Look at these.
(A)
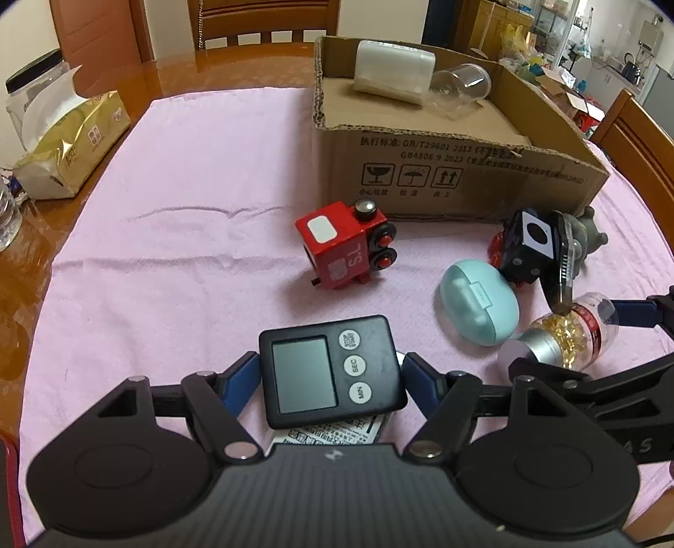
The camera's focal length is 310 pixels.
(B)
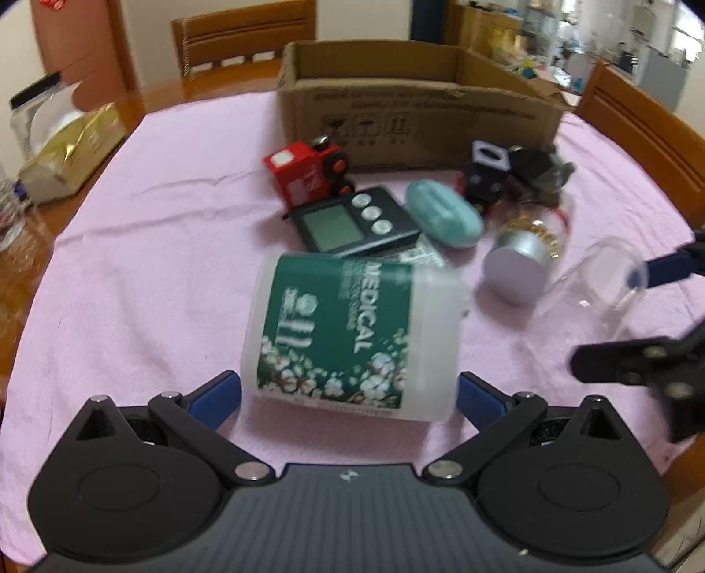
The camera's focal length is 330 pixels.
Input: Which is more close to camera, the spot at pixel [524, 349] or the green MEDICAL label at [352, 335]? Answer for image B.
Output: The green MEDICAL label at [352, 335].
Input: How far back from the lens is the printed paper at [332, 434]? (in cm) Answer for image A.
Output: 13.7 centimeters.
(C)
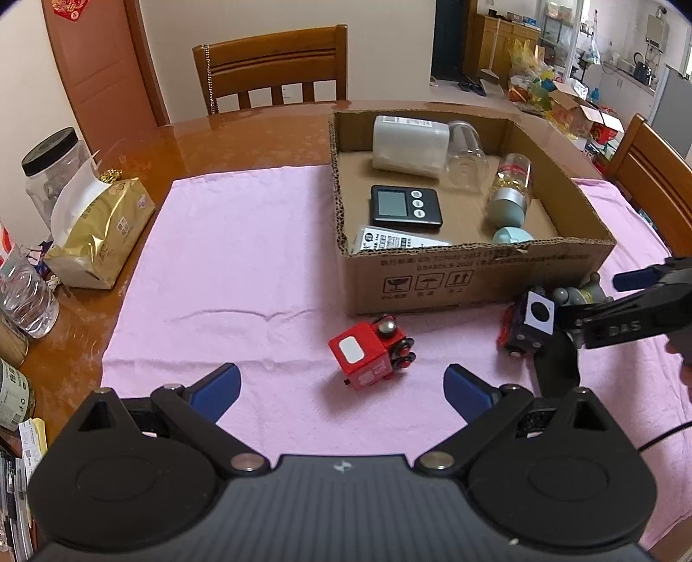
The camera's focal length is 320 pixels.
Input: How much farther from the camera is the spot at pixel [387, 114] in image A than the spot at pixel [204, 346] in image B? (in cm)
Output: 12.4 centimeters.
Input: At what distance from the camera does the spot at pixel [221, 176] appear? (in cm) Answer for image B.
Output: 24.9 centimeters.
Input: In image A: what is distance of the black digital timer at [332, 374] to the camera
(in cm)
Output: 14.2 centimeters.
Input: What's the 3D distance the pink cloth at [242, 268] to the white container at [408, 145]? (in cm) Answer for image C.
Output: 21.4 centimeters.
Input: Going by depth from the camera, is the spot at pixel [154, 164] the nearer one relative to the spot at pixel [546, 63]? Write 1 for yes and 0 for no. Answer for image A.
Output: 1
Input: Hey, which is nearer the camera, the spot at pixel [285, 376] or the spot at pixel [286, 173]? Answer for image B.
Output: The spot at pixel [285, 376].
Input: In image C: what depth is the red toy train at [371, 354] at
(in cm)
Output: 18.8 centimeters.
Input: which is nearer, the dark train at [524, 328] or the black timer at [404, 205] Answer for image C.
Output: The dark train.
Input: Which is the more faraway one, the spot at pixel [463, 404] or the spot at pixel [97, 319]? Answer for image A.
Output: The spot at pixel [97, 319].
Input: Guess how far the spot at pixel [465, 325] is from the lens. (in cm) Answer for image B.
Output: 17.0 centimeters.
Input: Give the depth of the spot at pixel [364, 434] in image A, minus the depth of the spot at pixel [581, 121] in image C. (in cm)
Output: -188.7 centimeters.
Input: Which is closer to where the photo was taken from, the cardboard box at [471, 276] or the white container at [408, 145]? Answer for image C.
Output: The cardboard box.
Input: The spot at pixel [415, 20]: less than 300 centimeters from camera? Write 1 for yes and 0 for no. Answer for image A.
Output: 1
